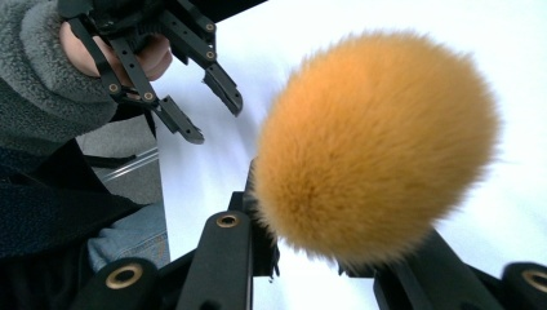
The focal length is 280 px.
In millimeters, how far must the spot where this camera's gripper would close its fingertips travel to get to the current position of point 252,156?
187

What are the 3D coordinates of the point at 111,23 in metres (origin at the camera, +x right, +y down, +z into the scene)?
(-0.113, -0.091, 0.194)

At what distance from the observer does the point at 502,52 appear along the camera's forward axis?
0.282 meters

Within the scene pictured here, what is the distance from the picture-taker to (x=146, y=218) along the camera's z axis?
0.396 meters

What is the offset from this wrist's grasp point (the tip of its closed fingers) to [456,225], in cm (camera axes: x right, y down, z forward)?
(12.4, 4.5, 9.0)

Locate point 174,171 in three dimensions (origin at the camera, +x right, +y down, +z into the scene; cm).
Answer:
(-11.1, 1.9, 31.7)

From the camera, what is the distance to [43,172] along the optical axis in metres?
0.380

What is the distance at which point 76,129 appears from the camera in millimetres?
304

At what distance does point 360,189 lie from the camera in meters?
0.052

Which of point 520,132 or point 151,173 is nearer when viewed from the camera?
point 520,132

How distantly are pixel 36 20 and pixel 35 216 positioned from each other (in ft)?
0.748

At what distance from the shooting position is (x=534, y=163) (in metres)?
0.213

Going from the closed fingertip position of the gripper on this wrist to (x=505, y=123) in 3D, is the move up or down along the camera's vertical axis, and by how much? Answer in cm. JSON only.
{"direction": "up", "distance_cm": 3.3}

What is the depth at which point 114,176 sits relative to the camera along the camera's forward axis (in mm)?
1157

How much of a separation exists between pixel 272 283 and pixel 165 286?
0.167m

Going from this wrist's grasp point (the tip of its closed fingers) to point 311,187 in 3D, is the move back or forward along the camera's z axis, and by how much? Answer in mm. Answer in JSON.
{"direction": "back", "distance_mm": 57}

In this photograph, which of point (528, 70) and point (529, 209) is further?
point (528, 70)

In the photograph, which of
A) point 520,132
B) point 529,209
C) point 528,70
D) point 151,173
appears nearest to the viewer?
point 529,209

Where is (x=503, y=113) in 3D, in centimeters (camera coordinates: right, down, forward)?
(20.2, -3.7, 24.4)

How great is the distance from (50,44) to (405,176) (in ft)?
0.924

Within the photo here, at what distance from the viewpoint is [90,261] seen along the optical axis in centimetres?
34.4

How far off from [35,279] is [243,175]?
249 mm

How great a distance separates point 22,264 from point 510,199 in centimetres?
46.4

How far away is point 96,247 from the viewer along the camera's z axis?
36.0cm

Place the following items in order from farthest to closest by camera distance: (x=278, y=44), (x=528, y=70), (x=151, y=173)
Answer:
(x=151, y=173) → (x=278, y=44) → (x=528, y=70)

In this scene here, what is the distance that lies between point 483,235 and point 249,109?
0.835ft

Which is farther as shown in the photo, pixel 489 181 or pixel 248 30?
pixel 248 30
